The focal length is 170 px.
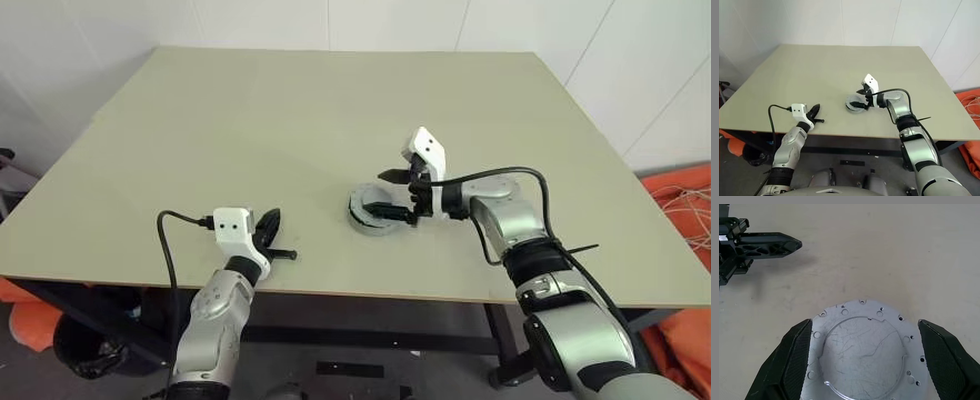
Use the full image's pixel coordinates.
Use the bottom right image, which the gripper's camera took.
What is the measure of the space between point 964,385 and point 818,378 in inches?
2.96

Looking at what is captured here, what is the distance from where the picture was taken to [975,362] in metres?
0.068

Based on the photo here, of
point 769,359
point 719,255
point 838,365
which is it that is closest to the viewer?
point 769,359

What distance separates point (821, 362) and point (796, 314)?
3.55 inches

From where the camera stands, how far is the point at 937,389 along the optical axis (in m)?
0.079

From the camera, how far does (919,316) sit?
0.163 metres

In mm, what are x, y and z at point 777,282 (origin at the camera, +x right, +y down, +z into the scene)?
(-91, -25, 211)

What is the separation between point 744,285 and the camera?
0.211m

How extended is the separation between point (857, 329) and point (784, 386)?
0.218ft

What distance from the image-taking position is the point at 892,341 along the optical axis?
0.115 meters

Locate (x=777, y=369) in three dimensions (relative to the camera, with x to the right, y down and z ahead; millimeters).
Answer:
(-27, 26, 64)

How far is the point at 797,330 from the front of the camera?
0.085m

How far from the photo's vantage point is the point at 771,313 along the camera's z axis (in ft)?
0.616

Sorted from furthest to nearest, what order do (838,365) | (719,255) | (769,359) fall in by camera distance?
(719,255) > (838,365) > (769,359)

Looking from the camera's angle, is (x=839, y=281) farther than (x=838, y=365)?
Yes

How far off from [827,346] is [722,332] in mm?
134

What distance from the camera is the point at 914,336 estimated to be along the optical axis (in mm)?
118

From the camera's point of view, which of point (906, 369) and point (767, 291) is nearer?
point (906, 369)

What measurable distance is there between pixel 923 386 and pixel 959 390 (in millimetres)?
41

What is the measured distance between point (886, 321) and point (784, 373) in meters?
0.081

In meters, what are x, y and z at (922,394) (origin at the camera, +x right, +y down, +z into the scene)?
(0.043, 0.055, 0.100)

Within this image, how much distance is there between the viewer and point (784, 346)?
0.240ft
